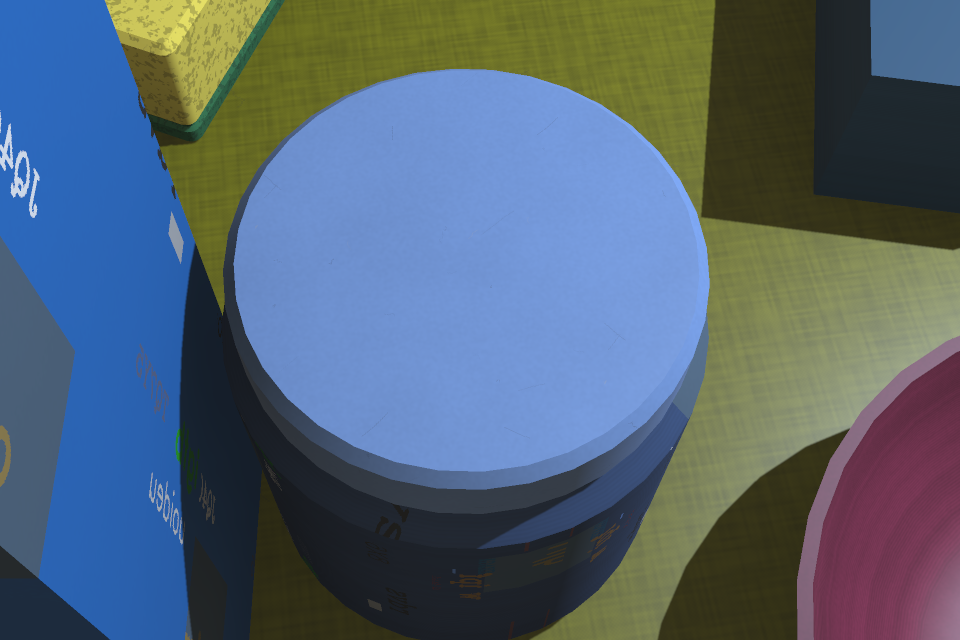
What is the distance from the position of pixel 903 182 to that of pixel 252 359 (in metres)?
0.189

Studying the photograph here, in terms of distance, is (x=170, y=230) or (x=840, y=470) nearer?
(x=170, y=230)

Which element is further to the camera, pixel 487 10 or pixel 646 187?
pixel 487 10

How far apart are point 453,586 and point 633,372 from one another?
0.179 feet

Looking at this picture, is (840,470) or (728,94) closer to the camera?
(840,470)

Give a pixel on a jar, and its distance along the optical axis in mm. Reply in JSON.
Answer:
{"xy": [464, 345], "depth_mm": 176}

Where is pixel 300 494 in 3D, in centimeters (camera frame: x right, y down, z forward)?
(-2.9, 2.8, 18.8)

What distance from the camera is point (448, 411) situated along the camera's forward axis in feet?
0.562

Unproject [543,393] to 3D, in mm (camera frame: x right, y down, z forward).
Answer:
(9, 11, 173)

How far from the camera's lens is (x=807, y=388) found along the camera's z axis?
278 millimetres

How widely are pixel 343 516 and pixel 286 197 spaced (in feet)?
0.169

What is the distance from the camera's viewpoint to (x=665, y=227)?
0.187 m

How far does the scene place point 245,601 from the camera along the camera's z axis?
0.243 metres

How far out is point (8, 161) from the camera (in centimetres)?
11.4

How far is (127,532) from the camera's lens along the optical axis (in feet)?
0.509

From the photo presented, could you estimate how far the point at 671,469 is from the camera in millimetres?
268

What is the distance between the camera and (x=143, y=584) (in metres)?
0.163
